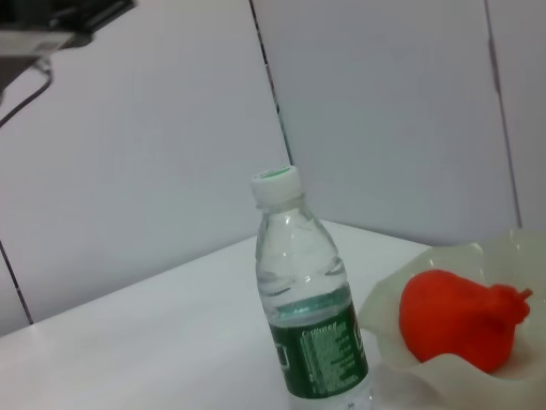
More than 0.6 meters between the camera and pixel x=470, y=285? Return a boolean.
false

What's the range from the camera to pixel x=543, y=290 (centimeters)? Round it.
51 centimeters

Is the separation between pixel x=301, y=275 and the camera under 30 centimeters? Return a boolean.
false

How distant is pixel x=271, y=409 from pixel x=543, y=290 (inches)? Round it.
9 inches

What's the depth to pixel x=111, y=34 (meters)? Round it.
0.83 meters

